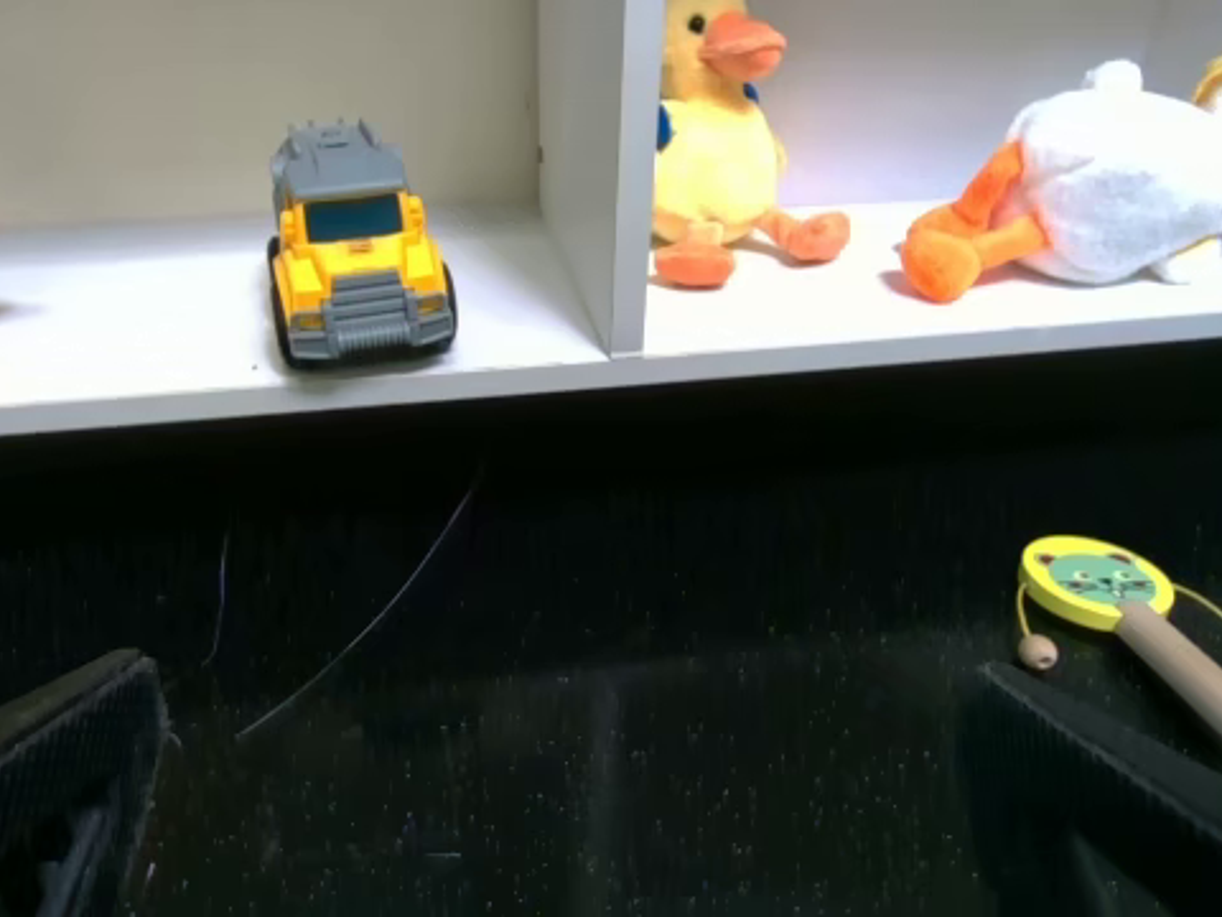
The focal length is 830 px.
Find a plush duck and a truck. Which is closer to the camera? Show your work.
Plush duck: pixel (1126, 174), depth ≈ 30.6 cm
Truck: pixel (362, 294), depth ≈ 26.8 cm
Compare the depths: 26.8 < 30.6
Closer: truck
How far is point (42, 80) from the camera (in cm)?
38.8
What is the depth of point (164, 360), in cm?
30.1
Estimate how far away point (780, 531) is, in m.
0.358
